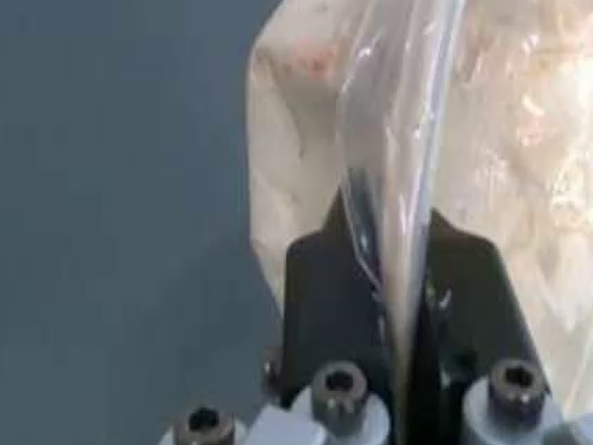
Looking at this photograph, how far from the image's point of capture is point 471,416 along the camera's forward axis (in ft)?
0.316

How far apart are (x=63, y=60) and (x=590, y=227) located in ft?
0.708

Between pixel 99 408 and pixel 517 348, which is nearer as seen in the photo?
pixel 517 348

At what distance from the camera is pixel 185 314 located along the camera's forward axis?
30.1cm

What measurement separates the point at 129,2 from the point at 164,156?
60 millimetres

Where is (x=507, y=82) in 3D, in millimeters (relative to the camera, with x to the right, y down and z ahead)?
(55, -27, 176)

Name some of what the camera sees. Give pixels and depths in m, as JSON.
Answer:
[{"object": "beige pulp bowl", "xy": [514, 99], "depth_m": 0.177}]

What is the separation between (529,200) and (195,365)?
165 mm

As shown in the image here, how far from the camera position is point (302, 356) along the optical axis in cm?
10.7

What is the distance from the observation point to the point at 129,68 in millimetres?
316

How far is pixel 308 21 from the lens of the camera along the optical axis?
149 mm

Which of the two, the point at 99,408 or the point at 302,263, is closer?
the point at 302,263

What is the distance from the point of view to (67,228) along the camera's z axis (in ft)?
0.892

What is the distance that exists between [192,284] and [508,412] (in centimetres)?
22.7

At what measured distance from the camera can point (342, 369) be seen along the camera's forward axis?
10.1 cm

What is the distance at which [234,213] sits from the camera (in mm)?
338

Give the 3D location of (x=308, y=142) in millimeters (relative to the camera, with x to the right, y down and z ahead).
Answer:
(3, -13, 151)
